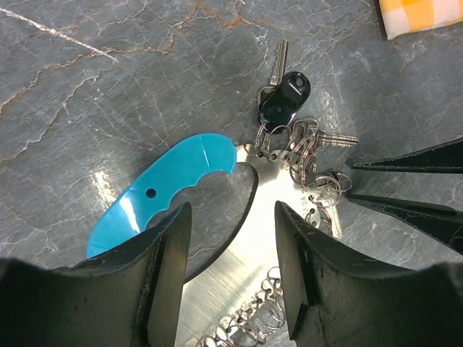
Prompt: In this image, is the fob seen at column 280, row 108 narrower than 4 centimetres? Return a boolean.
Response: True

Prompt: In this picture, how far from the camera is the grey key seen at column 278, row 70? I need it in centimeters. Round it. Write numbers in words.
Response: Nineteen centimetres.

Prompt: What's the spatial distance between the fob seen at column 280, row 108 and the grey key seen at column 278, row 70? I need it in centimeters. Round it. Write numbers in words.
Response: Three centimetres.

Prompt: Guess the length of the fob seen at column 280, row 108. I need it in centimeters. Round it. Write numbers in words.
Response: Five centimetres.

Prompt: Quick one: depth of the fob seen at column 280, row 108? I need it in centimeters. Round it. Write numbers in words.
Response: Nineteen centimetres.

